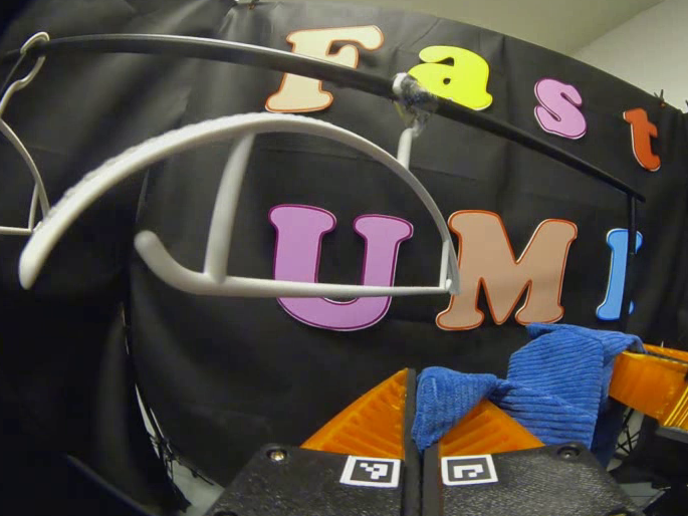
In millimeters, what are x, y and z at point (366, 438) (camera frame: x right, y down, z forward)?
(3, 67, 89)

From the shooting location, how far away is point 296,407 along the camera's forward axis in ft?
2.10

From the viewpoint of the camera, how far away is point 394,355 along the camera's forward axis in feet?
2.11

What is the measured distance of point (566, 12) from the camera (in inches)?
39.51

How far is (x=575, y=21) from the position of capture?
3.421 feet

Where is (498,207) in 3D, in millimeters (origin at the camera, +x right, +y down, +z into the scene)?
(336, -122, 633)

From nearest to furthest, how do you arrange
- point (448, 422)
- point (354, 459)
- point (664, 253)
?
1. point (354, 459)
2. point (448, 422)
3. point (664, 253)

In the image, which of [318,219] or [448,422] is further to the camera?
[318,219]

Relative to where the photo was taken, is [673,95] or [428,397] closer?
[428,397]

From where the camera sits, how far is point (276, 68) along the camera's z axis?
187 mm

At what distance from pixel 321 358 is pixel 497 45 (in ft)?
3.45

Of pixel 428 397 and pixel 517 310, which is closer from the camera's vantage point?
pixel 428 397

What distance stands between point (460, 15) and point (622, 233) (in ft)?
5.98

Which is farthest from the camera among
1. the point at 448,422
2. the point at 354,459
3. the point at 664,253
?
the point at 664,253

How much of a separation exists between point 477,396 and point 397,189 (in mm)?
596

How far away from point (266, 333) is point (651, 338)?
0.94 m

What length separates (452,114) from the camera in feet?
0.78

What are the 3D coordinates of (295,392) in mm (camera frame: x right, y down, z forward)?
(-119, 330, 643)

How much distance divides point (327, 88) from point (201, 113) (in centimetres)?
32.4

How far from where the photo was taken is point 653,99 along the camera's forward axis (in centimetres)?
58.7

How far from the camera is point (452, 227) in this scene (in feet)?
2.06

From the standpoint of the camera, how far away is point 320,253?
2.197 ft

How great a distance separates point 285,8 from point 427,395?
3.619 feet
